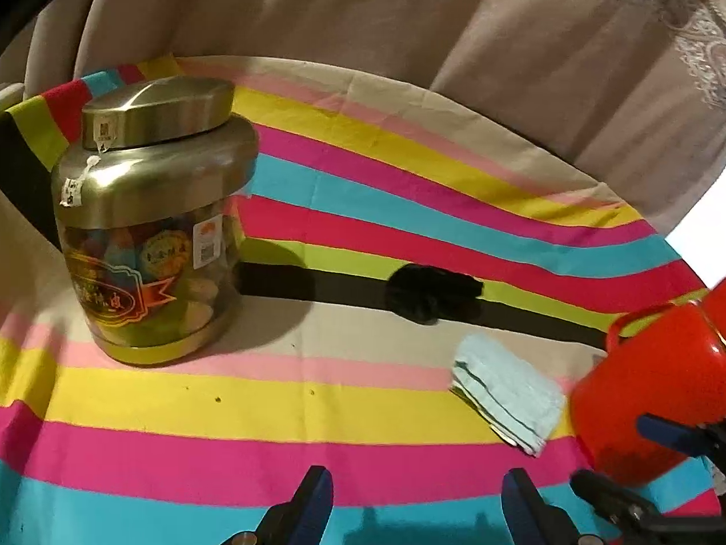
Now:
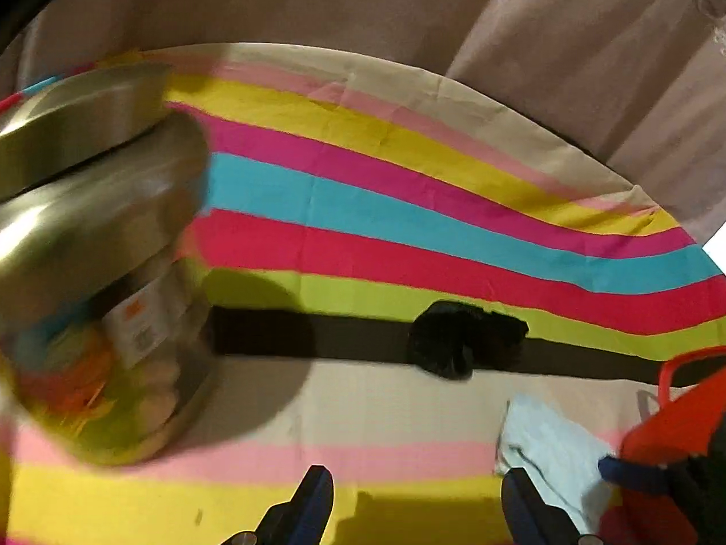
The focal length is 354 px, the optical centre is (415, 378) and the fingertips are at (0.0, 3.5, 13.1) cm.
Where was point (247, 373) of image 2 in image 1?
[261, 307]
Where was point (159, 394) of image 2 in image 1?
[202, 302]
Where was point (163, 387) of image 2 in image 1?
[206, 299]
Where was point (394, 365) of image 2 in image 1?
[376, 310]
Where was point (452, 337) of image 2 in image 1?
[418, 287]
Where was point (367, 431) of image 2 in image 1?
[352, 351]
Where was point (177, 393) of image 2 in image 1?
[213, 309]
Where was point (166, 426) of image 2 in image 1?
[201, 331]
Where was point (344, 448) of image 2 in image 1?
[334, 360]
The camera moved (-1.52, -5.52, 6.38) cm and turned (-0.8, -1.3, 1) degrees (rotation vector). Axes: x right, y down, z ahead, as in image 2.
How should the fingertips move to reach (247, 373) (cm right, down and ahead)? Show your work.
In image 1: (261, 307)
Lens distortion: too large to triangulate
Depth ≈ 19.7 cm
Right of the camera ≈ -10.2 cm
Down from the camera ≈ -0.3 cm
Offset = (right, down, depth) − fingertips = (-10.2, -0.3, 19.7) − (0.0, 3.5, 13.1) = (-10.2, -3.8, 6.6) cm
Between the fingers? no
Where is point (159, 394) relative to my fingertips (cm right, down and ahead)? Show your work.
In image 1: (202, 302)
Lens distortion: too large to triangulate
Depth ≈ 12.9 cm
Right of the camera ≈ -11.6 cm
Down from the camera ≈ 0.7 cm
Offset = (right, down, depth) − fingertips = (-11.6, 0.7, 12.9) − (0.0, 3.5, 13.1) = (-11.6, -2.8, -0.2) cm
Between the fingers? no
